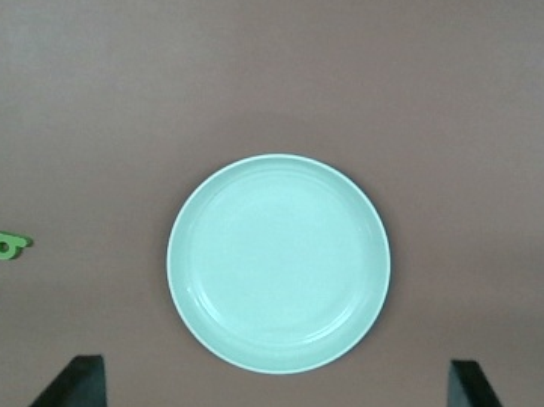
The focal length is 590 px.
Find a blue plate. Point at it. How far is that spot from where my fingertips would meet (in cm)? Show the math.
Where the fingertips would meet: pixel (281, 373), depth: about 16.4 cm
Blue plate: pixel (278, 263), depth: about 54.0 cm
Ahead = object depth - fingertip depth = 54.0 - 16.4 = 37.6 cm
Right of the fingertips: about -2.8 cm
Down from the fingertips: about 3.5 cm
Straight-line distance = sqrt(ahead^2 + right^2 + down^2) = sqrt(37.6^2 + (-2.8)^2 + 3.5^2) = 37.9 cm
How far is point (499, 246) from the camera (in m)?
0.54
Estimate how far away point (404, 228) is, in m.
0.54
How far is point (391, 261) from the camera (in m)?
0.54
